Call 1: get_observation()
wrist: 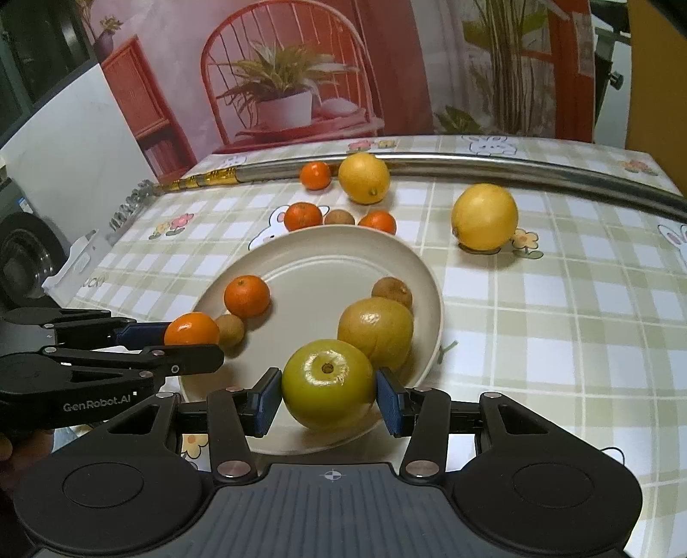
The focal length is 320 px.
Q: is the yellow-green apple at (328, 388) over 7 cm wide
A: Nope
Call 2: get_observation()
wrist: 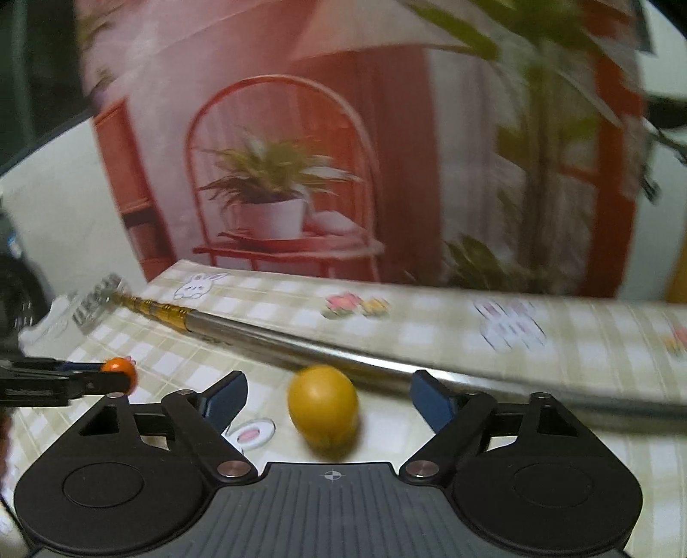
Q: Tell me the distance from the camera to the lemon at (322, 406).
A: ~22.9 cm
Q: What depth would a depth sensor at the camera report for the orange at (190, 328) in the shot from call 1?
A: ~20.8 cm
